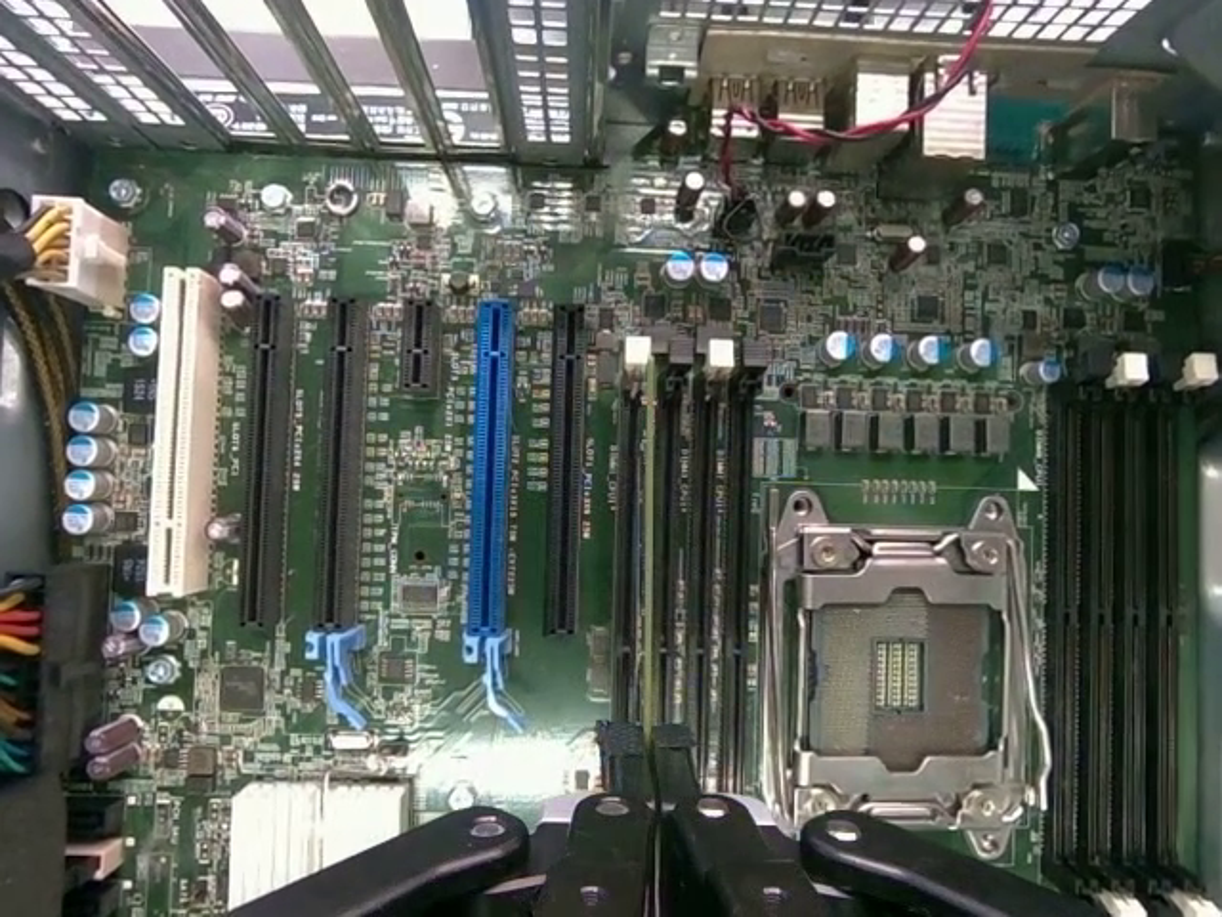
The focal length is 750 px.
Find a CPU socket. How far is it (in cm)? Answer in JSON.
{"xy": [900, 667], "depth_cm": 21.1}
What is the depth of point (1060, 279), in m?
0.220
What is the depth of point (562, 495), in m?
0.206
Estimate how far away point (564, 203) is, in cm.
21.5
